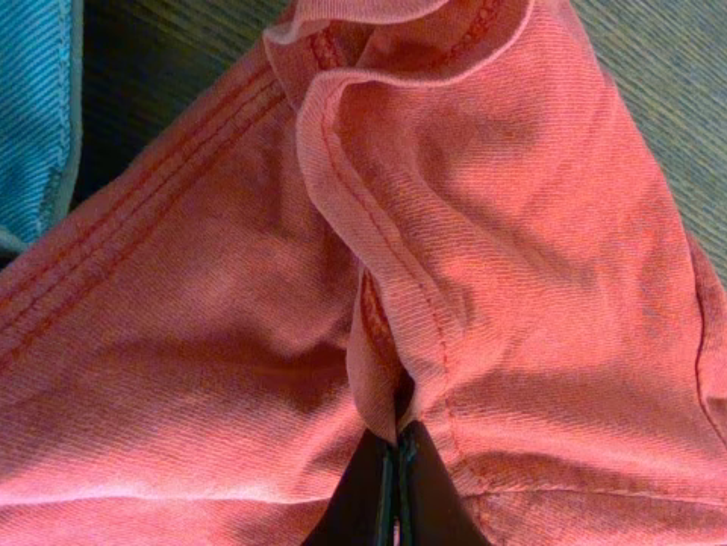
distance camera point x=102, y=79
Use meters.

0.121 meters.

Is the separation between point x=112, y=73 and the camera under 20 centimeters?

Yes.

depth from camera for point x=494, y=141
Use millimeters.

123 millimeters.

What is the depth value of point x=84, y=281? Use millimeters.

101 millimeters.

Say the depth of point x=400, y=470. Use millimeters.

74 millimeters.

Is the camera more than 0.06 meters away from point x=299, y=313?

Yes.

